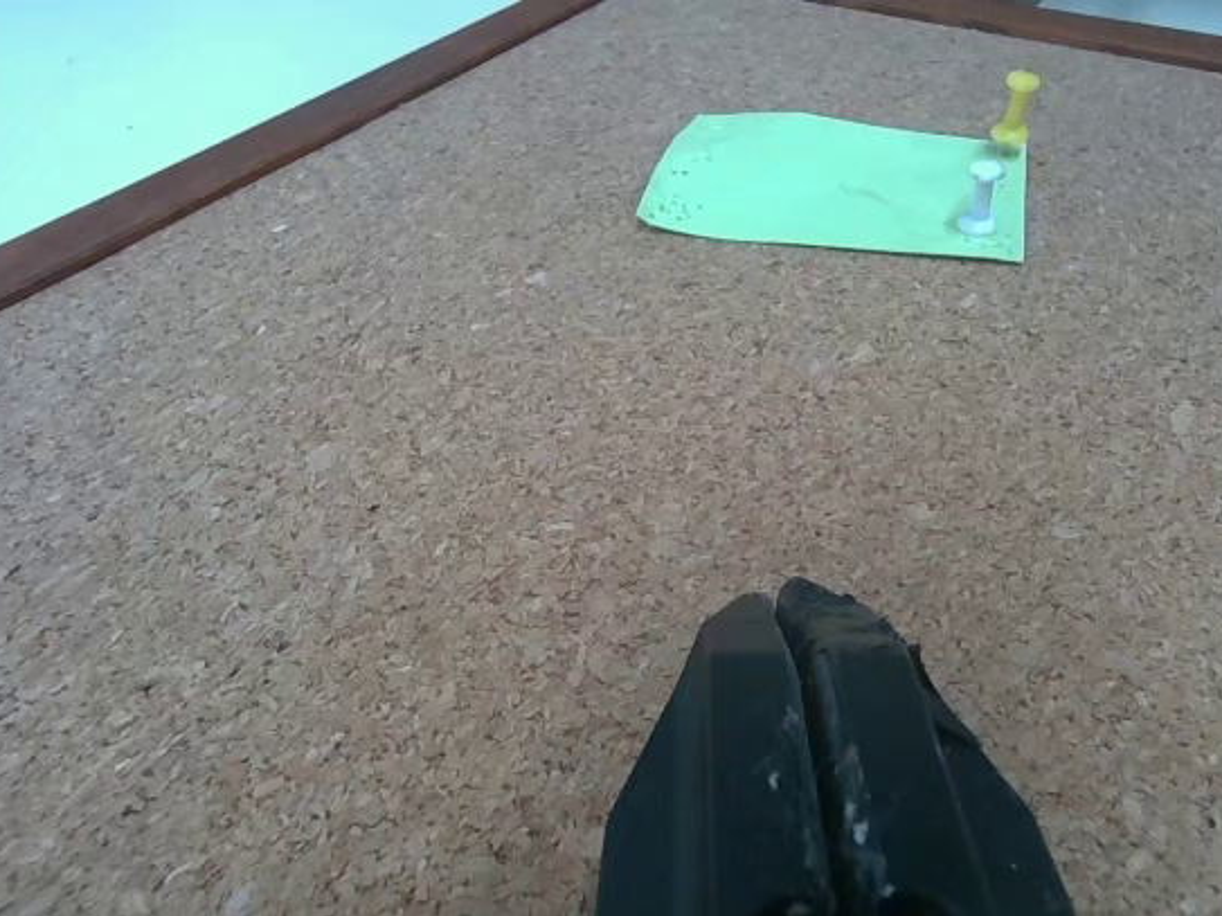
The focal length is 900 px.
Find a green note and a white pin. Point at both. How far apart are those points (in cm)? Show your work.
Green note: pixel (833, 183), depth ≈ 18.2 cm
White pin: pixel (980, 194), depth ≈ 16.8 cm
Difference across the image ≈ 2.7 cm
Depth difference = 18.2 − 16.8 = 1.4 cm
Distance = √(difference across the image² + depth difference²) = √(2.7² + 1.4²) = 3.0 cm
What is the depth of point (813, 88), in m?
0.211
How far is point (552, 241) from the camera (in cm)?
17.0
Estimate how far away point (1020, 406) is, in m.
0.138
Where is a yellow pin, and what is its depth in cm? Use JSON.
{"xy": [1018, 102], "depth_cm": 18.5}
